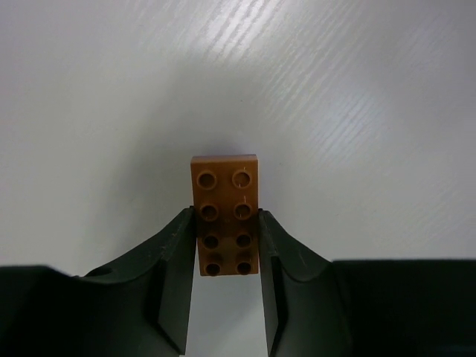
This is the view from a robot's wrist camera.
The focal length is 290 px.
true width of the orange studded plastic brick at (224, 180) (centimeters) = 3
